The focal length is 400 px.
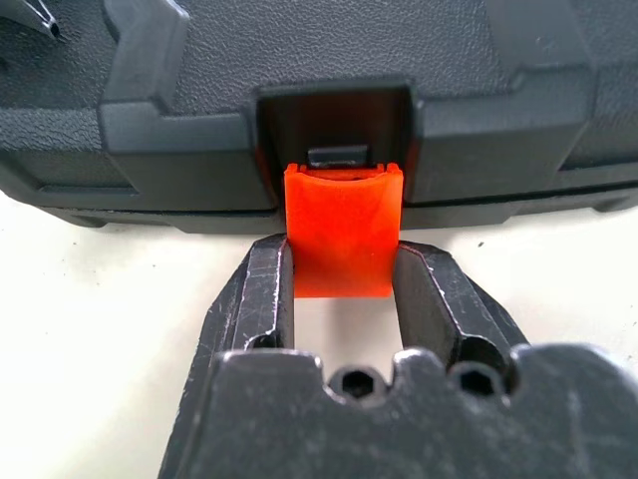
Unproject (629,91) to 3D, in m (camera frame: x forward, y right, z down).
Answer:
(0.079, 0.064, -0.030)

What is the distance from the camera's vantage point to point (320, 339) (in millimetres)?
113

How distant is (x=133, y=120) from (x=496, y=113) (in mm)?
75

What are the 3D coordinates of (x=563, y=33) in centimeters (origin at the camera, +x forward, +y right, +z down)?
(8.0, 5.1, -4.2)

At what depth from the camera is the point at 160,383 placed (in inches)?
4.63

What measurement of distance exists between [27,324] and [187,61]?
0.104 metres

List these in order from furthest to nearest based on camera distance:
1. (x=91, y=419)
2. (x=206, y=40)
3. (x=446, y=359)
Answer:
(x=91, y=419) > (x=206, y=40) > (x=446, y=359)

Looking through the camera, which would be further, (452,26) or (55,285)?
(55,285)

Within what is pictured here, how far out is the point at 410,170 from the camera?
8.9cm

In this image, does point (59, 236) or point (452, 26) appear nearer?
point (452, 26)

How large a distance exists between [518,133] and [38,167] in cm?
11.2

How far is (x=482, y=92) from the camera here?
78 mm

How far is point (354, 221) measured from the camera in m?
0.093

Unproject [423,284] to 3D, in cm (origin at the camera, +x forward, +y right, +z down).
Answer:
(7.8, 2.2, 0.9)

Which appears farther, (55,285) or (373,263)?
(55,285)

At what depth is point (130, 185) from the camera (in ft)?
0.343

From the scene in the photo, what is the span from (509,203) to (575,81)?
35 mm

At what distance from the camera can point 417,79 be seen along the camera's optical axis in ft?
0.265

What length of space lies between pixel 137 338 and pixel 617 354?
5.52 inches

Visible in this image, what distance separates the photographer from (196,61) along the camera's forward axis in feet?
0.290

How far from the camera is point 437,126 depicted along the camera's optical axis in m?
0.078

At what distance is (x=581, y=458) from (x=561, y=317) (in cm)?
7.8

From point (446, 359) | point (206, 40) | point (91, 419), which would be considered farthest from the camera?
point (91, 419)
